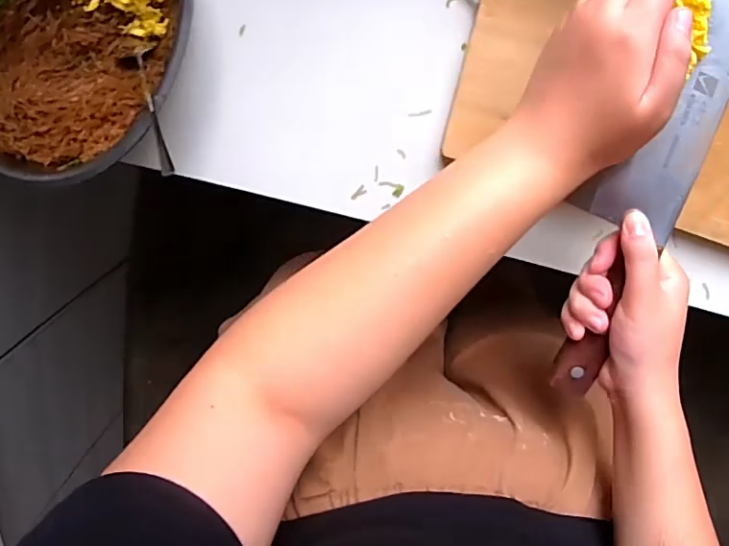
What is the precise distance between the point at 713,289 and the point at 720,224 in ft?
0.263

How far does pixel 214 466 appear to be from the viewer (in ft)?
0.788

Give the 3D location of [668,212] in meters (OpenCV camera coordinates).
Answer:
(0.187, -0.036, 0.329)

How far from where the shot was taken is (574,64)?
0.272m

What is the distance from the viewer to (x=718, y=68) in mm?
287

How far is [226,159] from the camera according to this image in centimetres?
49.0

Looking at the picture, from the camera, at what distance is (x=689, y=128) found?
12.14 inches

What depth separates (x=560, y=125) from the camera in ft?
0.930

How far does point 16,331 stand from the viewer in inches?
29.84

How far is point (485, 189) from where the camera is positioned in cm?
30.4

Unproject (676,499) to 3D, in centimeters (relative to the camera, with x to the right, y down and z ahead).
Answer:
(20.2, 14.8, 32.5)

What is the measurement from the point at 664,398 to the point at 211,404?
10.74 inches

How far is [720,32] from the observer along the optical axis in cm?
27.9

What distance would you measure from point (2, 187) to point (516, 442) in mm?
671

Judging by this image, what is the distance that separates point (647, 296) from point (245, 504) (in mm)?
256

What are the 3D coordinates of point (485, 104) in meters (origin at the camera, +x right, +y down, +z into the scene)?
(0.094, -0.131, 0.440)

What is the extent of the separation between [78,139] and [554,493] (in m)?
0.453
